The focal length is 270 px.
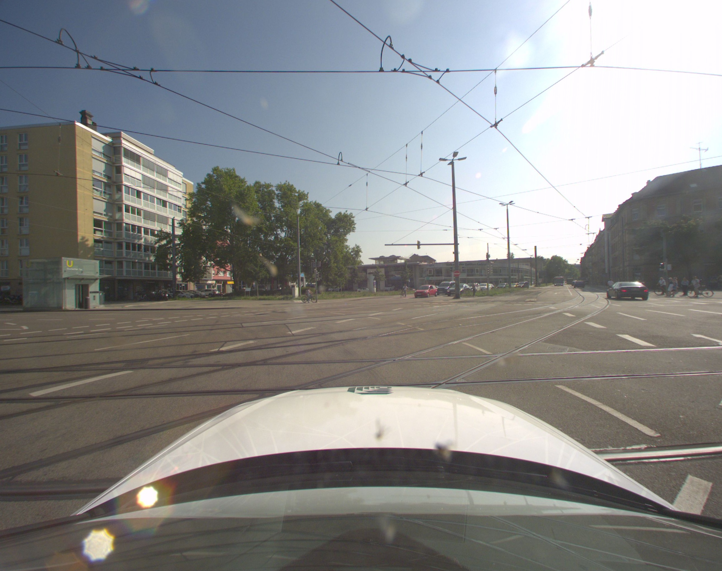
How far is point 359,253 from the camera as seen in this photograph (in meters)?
55.7

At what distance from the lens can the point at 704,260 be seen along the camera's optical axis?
141 feet

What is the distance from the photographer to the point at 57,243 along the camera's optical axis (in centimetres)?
3439

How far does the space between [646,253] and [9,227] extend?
9561cm

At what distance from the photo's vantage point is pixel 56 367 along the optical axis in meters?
5.35

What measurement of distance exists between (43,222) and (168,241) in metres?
14.1

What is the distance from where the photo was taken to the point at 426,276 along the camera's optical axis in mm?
75289

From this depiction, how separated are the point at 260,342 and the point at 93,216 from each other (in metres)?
45.5

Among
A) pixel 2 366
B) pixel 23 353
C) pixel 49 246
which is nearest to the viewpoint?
pixel 2 366

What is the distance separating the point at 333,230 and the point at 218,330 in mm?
48963

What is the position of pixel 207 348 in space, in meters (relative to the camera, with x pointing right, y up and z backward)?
(-4.00, -1.61, -6.80)

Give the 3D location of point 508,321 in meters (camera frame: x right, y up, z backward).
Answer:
(5.43, -1.43, -10.30)

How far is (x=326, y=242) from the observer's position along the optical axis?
50414mm

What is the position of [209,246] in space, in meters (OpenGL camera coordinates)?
(-24.03, 5.64, -41.55)

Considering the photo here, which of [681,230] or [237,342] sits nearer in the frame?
[237,342]

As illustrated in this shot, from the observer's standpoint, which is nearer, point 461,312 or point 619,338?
point 619,338

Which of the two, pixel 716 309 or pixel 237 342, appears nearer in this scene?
pixel 237 342

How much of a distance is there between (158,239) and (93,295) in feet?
56.1

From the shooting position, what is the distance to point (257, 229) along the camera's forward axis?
40185 millimetres

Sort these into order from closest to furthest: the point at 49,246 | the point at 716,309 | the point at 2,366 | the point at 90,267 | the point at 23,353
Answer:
the point at 2,366 < the point at 23,353 < the point at 716,309 < the point at 90,267 < the point at 49,246

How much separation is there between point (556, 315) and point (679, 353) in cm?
673

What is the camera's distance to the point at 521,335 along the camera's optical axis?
299 inches

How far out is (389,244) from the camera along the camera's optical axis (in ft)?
101
